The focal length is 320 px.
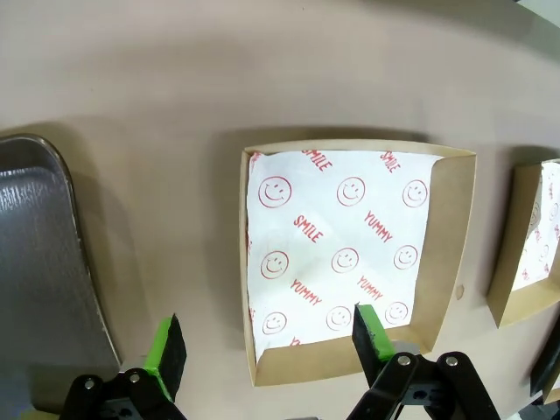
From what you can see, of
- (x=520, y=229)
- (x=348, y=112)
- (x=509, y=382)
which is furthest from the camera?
(x=509, y=382)

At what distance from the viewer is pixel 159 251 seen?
0.17m

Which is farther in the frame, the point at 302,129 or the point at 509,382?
the point at 509,382

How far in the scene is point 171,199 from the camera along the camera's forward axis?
167 mm

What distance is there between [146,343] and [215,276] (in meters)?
0.07

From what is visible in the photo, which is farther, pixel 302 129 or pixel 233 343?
pixel 233 343

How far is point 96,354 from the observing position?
18.5 centimetres

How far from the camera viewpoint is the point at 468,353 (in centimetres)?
26.3

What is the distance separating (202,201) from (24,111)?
122 millimetres

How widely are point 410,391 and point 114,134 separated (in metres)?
0.18

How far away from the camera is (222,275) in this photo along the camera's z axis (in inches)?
7.34

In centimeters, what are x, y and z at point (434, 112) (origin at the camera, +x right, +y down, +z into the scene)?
(10.1, -6.6, 17.6)

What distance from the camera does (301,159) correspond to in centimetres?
16.2

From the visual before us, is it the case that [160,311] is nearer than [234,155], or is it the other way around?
[234,155]

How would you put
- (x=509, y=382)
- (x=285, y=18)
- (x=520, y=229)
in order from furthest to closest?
(x=509, y=382) > (x=520, y=229) > (x=285, y=18)

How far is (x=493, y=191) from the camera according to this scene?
204 mm

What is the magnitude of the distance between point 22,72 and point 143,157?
0.10 metres

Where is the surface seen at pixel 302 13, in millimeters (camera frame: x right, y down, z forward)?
(15, -109, 147)

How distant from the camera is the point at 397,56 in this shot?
0.16m

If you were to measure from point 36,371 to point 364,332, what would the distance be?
251 millimetres

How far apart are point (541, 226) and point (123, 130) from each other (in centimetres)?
34.5

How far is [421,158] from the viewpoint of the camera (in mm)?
177

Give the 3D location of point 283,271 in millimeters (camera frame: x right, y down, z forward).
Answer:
(5, 33, 188)
